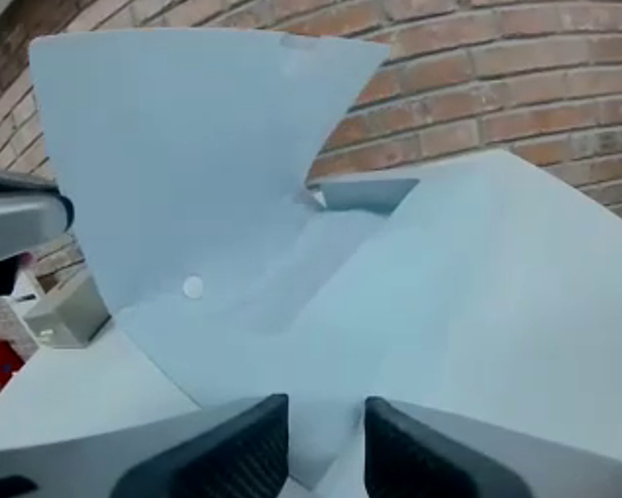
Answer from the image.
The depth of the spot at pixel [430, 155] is 49.5 centimeters.
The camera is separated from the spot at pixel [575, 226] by 21.9 centimeters.
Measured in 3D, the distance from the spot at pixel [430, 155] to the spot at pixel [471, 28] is 22.9 centimeters.
